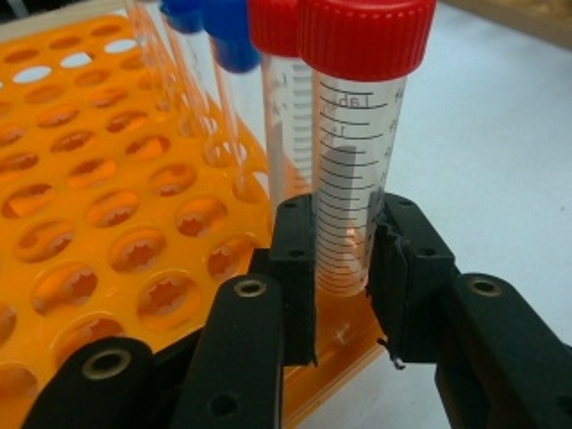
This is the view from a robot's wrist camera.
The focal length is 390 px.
[request] Give me the depth of point (97, 36).
[reply] ~23.0 cm.
[request] From the camera, how far is point (394, 263)?
[reply] ~8.1 cm.
[request] does the upright red-capped tube at (356, 179) exceed 14 cm in distance from the camera
(Y/N)
[reply] N.
[request] Checking: how far is point (8, 360) from my camera right now?
[reply] ~10.4 cm.
[request] Along the viewing direction, how far away is point (415, 34)?
[reply] ~5.5 cm.
